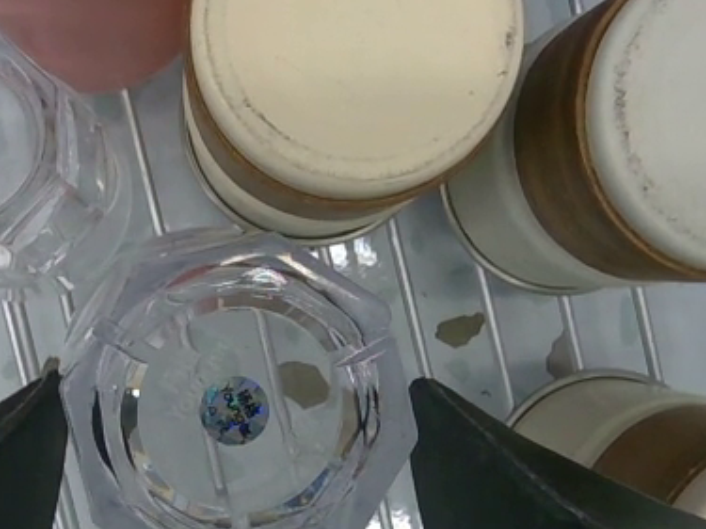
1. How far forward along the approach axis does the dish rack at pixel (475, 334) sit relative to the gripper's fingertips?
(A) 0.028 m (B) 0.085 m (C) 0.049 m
(B)
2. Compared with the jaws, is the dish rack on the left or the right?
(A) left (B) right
(B)
